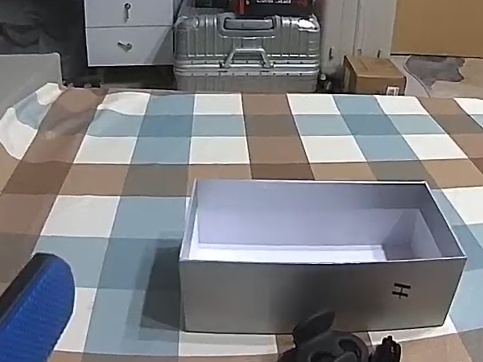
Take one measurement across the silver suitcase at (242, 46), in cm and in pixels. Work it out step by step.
Actual size ≈ 47.3 cm
Edges: (174, 46), (319, 47)
Size in the image = sqrt((319 - 174)^2 + (47 - 46)^2) = 145 px
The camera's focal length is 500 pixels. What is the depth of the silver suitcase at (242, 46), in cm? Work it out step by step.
Depth = focal length * actual size / size in the image = 500 * 47.3 / 145 = 163.1 cm
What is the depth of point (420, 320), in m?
0.316
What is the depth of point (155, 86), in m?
1.851
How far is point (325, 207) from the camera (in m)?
0.384
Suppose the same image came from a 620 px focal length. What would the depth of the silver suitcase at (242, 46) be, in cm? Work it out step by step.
Depth = focal length * actual size / size in the image = 620 * 47.3 / 145 = 202.2 cm
